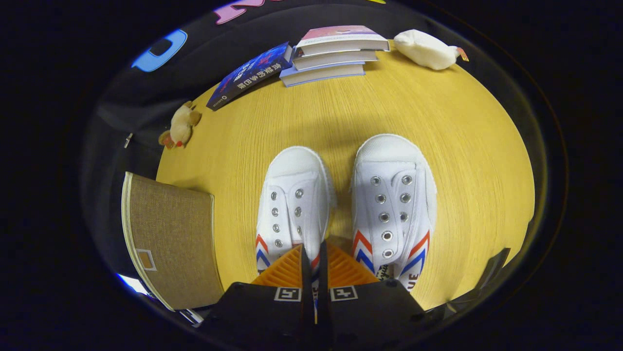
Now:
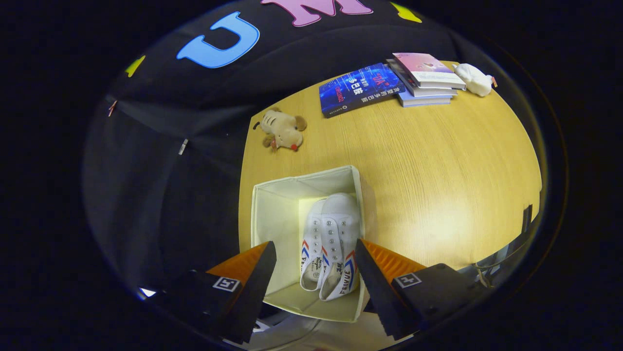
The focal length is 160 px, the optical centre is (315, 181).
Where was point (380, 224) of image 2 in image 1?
[217, 239]
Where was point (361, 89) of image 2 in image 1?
[241, 75]
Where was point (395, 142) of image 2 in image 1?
[251, 135]
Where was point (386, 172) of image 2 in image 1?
[229, 175]
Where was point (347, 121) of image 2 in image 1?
[224, 112]
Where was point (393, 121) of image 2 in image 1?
[264, 106]
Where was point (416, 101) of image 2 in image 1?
[302, 76]
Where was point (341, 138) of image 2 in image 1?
[211, 133]
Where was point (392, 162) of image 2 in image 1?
[238, 162]
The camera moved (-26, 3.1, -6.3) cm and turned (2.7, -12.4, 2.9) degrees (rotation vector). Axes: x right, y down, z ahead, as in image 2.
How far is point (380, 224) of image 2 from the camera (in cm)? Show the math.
In image 1: (217, 239)
Lens distortion: too large to triangulate
Estimated depth ≈ 32.1 cm
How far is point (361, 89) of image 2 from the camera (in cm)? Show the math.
In image 1: (241, 75)
Lens distortion: too large to triangulate
Estimated depth ≈ 37.4 cm
